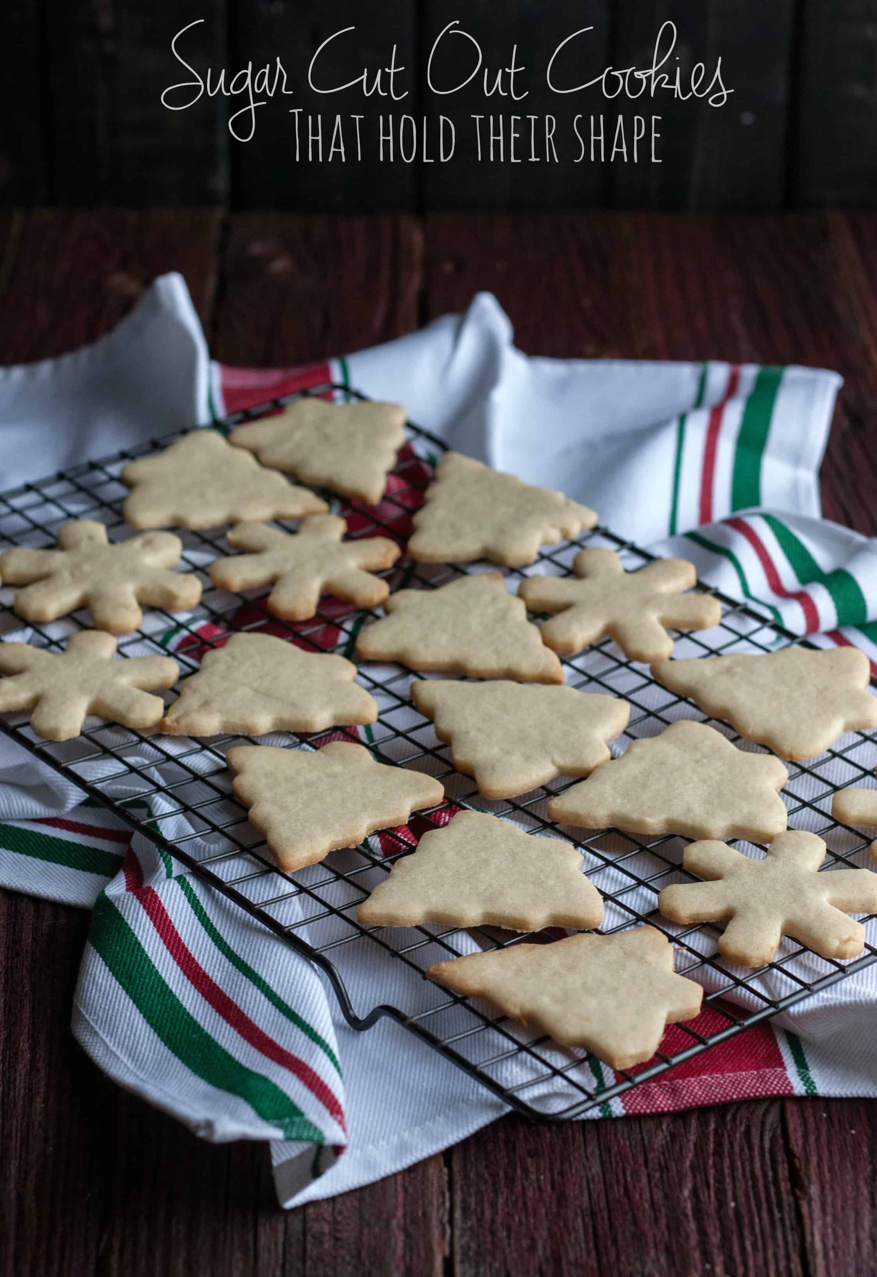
How long is the baked cookie at (585, 991) physically? Answer in a sentence. The estimated length of the baked cookie at (585, 991) is 8.2 centimeters.
How long is the snowflake shaped cookie at (621, 605), as best you can tell? Answer in a sentence. End to end, the snowflake shaped cookie at (621, 605) spans about 7.2 centimeters.
whats closer to the camera the baked cookie at (585, 991) or the snowflake shaped cookie at (621, 605)
Answer in a sentence. Of the snowflake shaped cookie at (621, 605) and the baked cookie at (585, 991), the one nearer the lens is the baked cookie.
